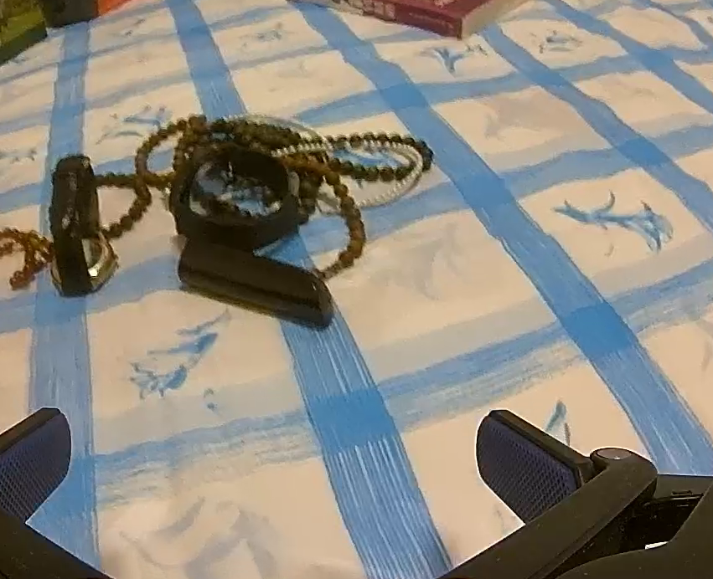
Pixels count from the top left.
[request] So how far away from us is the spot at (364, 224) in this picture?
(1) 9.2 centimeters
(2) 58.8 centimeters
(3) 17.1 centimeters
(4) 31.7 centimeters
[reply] (4)
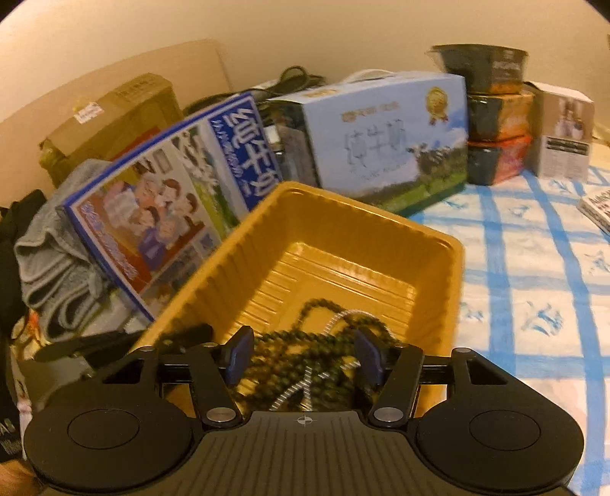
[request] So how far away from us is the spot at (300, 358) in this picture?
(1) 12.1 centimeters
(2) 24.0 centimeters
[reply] (2)
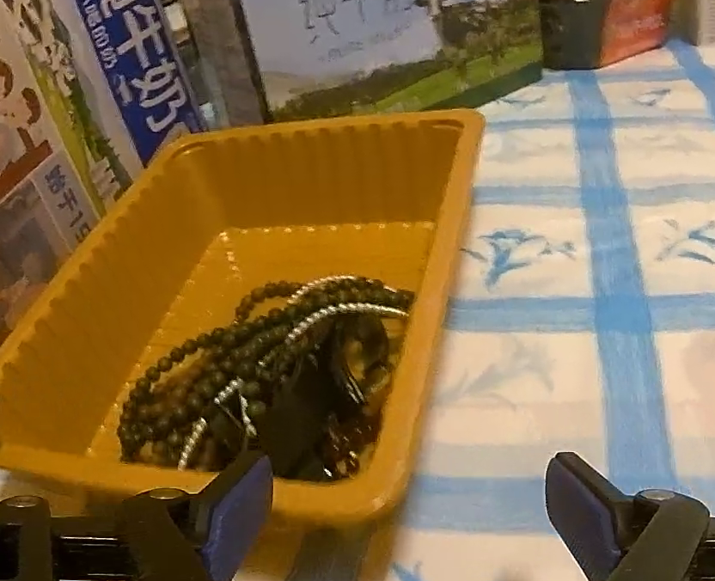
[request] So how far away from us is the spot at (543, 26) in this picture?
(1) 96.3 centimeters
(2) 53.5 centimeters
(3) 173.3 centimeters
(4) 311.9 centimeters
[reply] (2)
